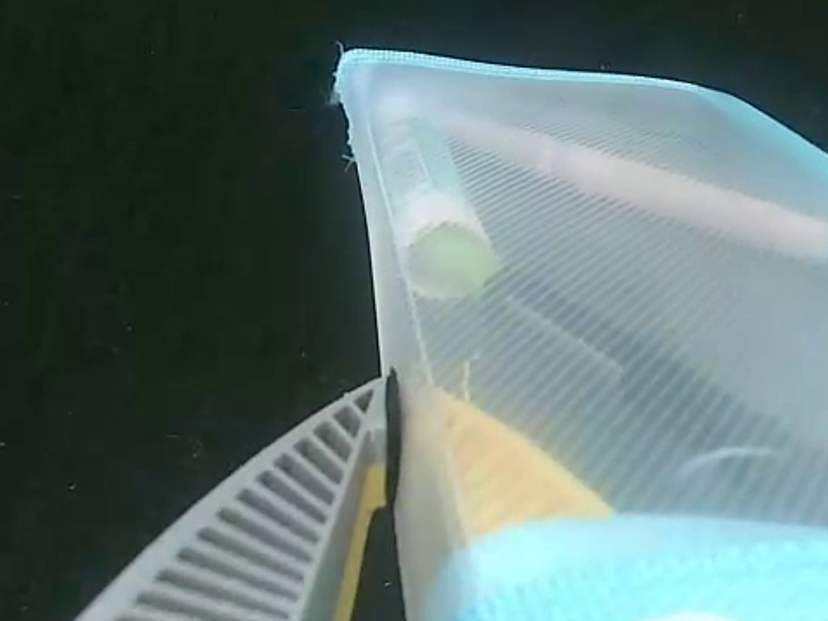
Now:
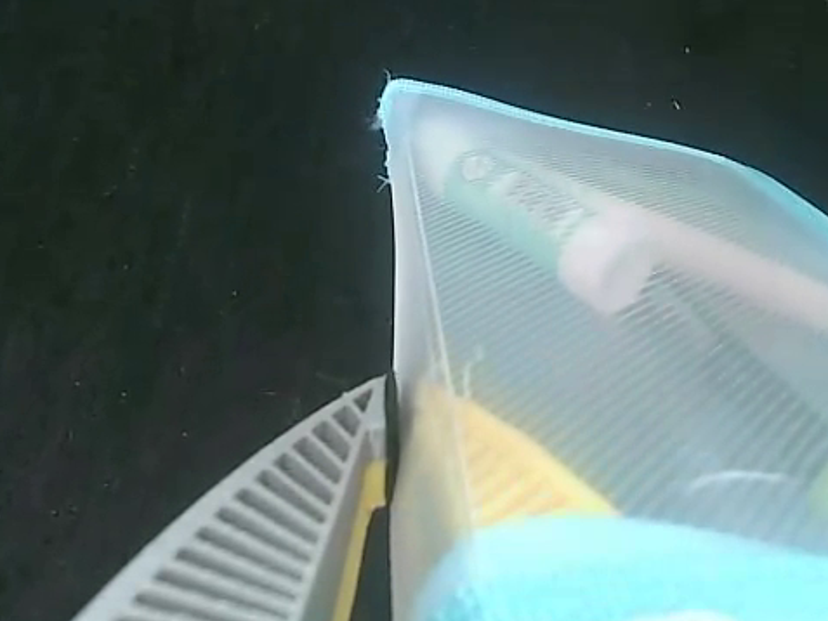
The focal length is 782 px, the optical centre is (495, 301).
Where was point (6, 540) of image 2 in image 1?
out of view
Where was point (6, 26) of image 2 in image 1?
out of view
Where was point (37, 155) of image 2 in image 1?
out of view
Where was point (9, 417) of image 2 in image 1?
out of view
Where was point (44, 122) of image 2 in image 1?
out of view
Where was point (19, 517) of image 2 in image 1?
out of view
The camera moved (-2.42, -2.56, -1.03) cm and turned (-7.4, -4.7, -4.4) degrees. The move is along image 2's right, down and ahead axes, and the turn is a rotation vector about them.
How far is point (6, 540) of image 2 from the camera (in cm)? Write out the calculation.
Match in image 1: out of view, so can't triangulate
Depth ≈ 25.2 cm
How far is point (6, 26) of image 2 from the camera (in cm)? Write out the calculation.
Match in image 1: out of view, so can't triangulate
Depth ≈ 25.9 cm
